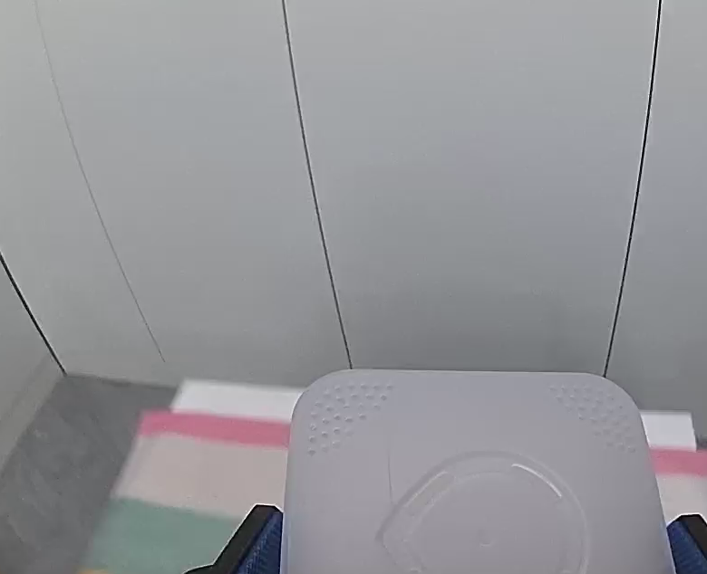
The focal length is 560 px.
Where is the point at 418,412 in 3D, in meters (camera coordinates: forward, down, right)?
(0.116, 0.027, 0.014)

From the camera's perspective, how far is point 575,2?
0.564 meters

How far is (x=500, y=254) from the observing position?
2.663 ft

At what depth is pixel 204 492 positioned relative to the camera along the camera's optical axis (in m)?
0.491

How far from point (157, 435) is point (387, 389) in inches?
20.01

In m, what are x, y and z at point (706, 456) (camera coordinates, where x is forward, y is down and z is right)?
(0.416, 0.149, 0.317)

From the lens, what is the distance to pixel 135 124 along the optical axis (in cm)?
85.9

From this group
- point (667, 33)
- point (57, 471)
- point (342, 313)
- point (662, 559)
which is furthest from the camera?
point (57, 471)

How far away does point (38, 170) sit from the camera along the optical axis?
988 millimetres

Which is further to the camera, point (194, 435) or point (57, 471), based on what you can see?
point (57, 471)

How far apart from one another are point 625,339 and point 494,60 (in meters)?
0.497

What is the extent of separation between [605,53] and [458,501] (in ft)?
2.127

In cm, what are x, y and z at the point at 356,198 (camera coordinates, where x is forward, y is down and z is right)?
(82.8, -13.1, 0.2)

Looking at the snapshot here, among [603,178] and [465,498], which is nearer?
[465,498]

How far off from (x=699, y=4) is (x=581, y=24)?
14.7 cm

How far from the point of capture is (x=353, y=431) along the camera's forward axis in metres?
0.116

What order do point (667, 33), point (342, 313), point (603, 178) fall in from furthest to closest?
point (342, 313)
point (603, 178)
point (667, 33)

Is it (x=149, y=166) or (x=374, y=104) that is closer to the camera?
(x=374, y=104)

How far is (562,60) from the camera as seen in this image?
613mm

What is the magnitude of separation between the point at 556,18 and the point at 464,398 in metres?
0.620

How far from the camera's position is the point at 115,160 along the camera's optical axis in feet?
3.010

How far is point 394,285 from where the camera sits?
2.978ft

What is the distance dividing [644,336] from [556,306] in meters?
0.157
